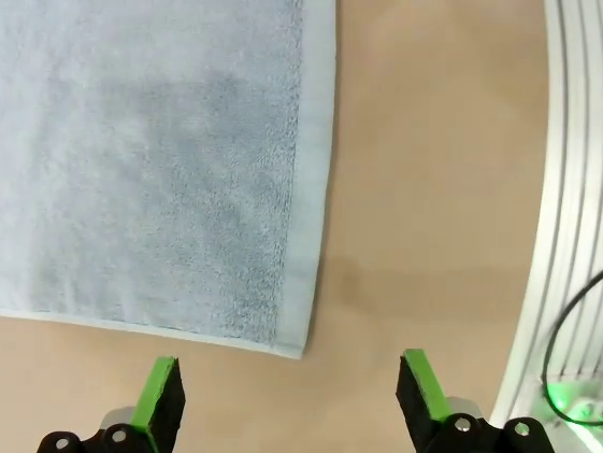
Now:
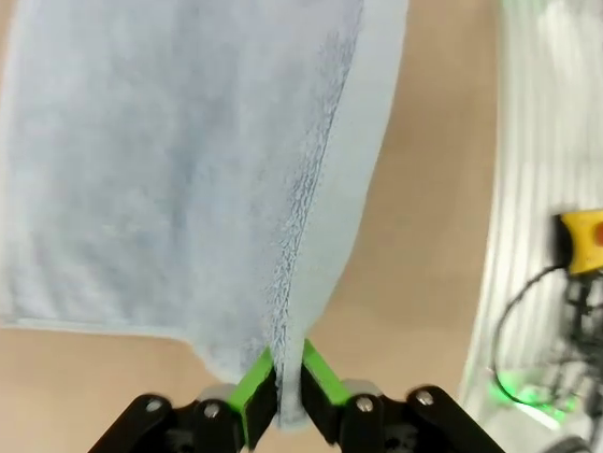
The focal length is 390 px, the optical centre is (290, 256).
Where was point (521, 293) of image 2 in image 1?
[583, 290]
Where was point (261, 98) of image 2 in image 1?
[203, 82]
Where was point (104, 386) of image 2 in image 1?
[83, 405]
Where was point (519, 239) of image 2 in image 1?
[583, 227]
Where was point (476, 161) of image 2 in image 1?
[514, 143]
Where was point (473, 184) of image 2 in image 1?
[509, 176]
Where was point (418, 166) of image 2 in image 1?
[427, 154]
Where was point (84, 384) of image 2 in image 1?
[65, 401]
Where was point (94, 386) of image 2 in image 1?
[74, 404]
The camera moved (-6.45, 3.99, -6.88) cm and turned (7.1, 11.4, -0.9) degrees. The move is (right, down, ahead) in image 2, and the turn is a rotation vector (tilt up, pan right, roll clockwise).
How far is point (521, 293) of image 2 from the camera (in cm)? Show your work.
Match in image 1: (583, 290)
Lens distortion: too large to triangulate
Depth ≈ 46.0 cm
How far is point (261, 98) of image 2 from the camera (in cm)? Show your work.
Match in image 1: (203, 82)
Lens distortion: too large to triangulate
Depth ≈ 26.0 cm
